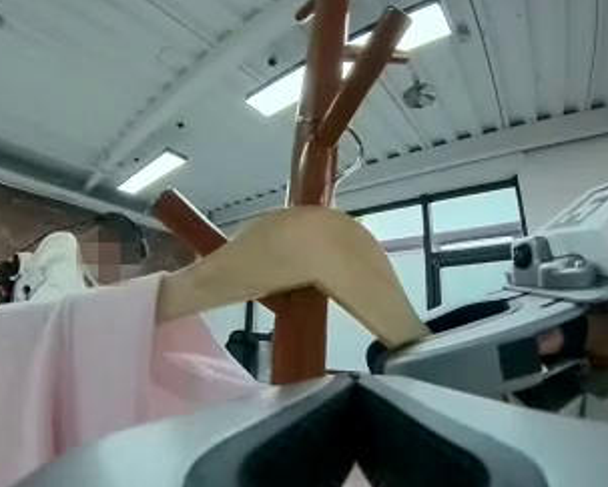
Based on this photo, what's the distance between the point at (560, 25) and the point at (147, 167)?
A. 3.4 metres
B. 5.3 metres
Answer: A.
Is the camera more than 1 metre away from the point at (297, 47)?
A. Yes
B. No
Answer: A.
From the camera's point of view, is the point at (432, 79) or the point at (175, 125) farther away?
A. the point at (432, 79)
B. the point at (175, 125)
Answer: B.
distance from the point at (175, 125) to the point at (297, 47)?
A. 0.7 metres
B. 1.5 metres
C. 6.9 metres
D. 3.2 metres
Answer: B.
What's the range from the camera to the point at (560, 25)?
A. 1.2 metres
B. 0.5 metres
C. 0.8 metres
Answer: A.
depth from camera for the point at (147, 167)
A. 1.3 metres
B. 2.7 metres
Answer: B.
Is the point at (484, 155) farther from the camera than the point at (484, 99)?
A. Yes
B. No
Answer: A.
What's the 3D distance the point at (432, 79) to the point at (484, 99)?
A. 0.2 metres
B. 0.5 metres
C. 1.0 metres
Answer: B.
